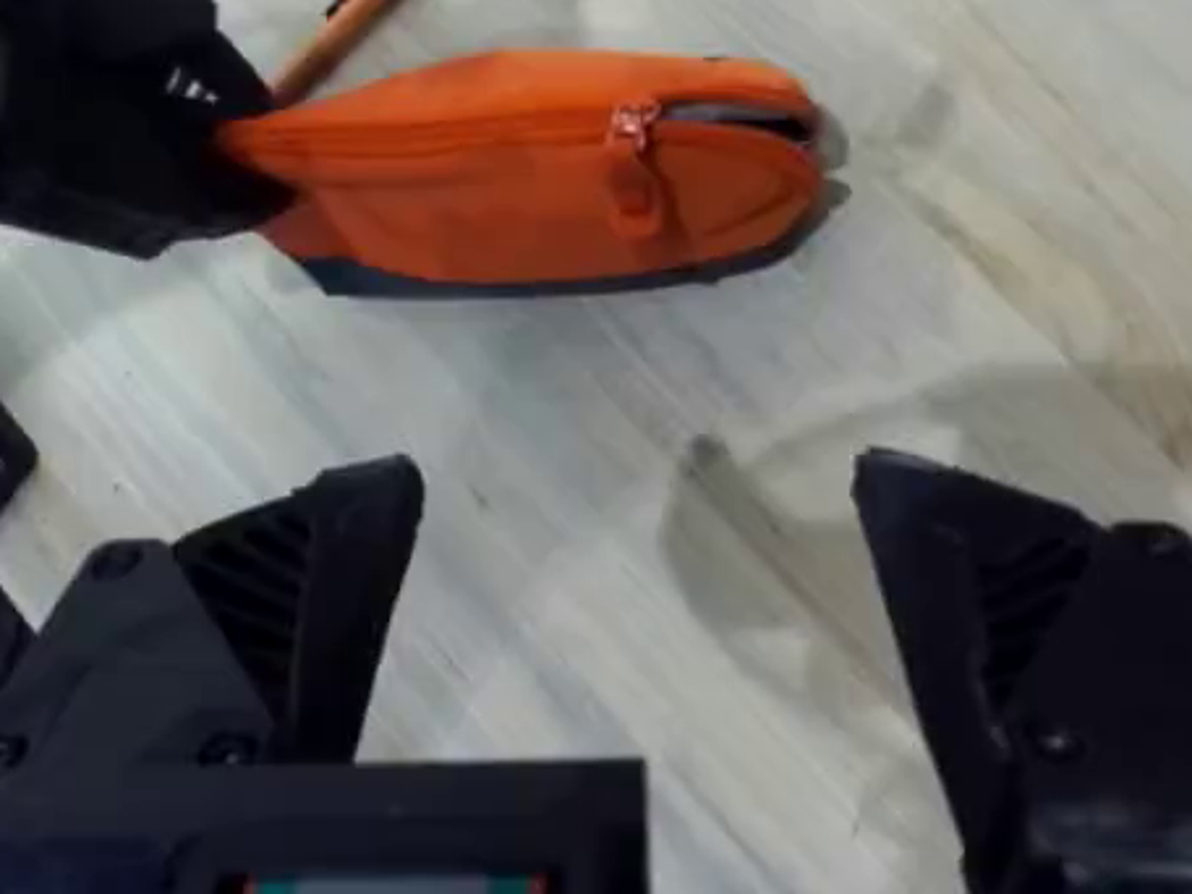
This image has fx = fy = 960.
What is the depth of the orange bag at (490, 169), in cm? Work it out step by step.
Real size ≈ 19.1 cm
Edges: (274, 175), (817, 162)
Size in pixels = sqrt((817 - 274)^2 + (175 - 162)^2) = 543 px
Depth = focal length * real size / size in pixels = 960 * 19.1 / 543 = 33.8 cm
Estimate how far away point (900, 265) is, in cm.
36.2
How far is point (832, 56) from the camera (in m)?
0.365
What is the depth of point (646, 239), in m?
0.334
